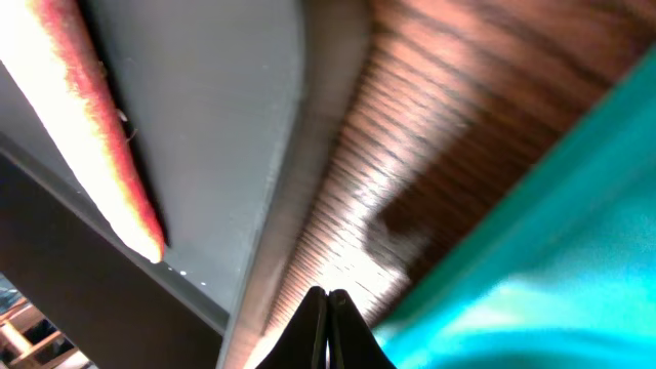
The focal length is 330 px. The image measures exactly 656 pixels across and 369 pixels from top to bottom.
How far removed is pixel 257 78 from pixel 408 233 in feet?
0.199

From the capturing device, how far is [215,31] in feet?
0.309

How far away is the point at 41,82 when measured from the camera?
0.360 ft

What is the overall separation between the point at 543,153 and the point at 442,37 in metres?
0.032

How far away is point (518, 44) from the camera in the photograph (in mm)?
64

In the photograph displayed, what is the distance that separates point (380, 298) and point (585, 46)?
0.084m

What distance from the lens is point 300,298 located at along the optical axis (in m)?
0.129

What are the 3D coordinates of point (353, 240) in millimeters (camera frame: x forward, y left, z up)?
(104, -7, -17)

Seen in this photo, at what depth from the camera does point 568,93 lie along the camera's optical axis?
0.207ft

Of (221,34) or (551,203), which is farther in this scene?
(221,34)

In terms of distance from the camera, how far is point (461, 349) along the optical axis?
9.7 centimetres

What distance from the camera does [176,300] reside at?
17.5 centimetres

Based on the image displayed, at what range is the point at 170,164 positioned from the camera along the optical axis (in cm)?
13.1

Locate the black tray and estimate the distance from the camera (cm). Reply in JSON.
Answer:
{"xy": [206, 123], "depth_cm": 11.1}

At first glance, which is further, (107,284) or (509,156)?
(107,284)

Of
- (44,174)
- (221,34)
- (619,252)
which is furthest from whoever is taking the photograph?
(44,174)

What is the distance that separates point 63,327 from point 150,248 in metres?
0.056

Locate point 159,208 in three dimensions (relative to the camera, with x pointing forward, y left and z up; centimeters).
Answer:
(14.8, 7.6, -1.0)
